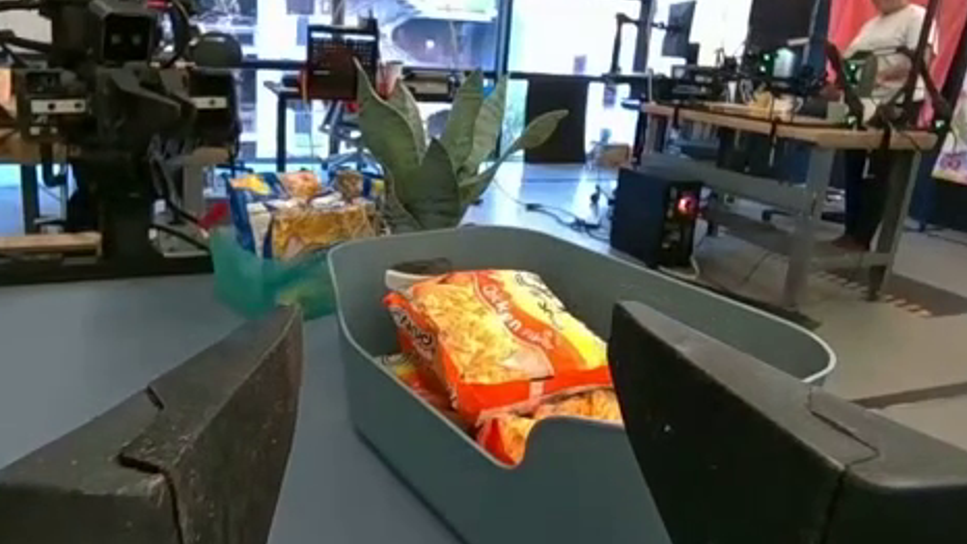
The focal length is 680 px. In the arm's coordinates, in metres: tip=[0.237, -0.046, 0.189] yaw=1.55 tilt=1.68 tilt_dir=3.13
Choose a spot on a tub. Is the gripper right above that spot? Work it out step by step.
Tub: at (579, 459)
Going straight down, the gripper lands: below the image
Gap right in the image: about 0.062 m
Gap up in the image: about 0.127 m
Image right, in the arm's axes = (cos(yaw), sin(yaw)) = (cos(1.55), sin(1.55)) = (0.021, 1.000)
Image up, in the arm's axes = (-sin(yaw), cos(yaw)) = (-1.000, 0.021)
Move = gap right * image right + gap up * image up = 0.062 * (0.021, 1.000) + 0.127 * (-1.000, 0.021) = (-0.126, 0.065) m
Goal = tip + move = (0.237, -0.046) + (-0.126, 0.065) = (0.111, 0.019) m
Length of the move = sqrt((-0.126)^2 + 0.065^2) = 0.142 m
Lined up (within 0.02 m)? 0.142 >= 0.02, so no
